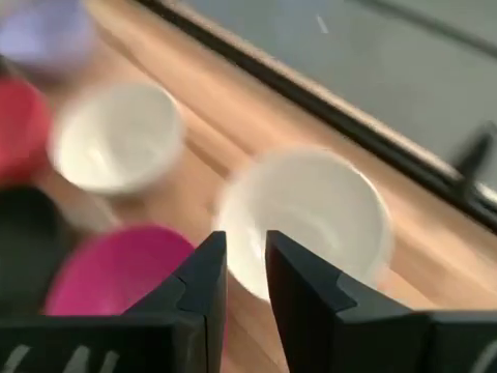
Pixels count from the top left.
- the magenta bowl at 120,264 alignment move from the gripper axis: 11.0 centimeters left, 13.8 centimeters down
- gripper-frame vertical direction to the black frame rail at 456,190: down
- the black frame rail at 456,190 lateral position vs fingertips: 24.2 centimeters right
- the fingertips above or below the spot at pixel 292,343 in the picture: above
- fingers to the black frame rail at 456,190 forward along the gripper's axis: 23.6 centimeters
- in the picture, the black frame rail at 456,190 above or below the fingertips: above
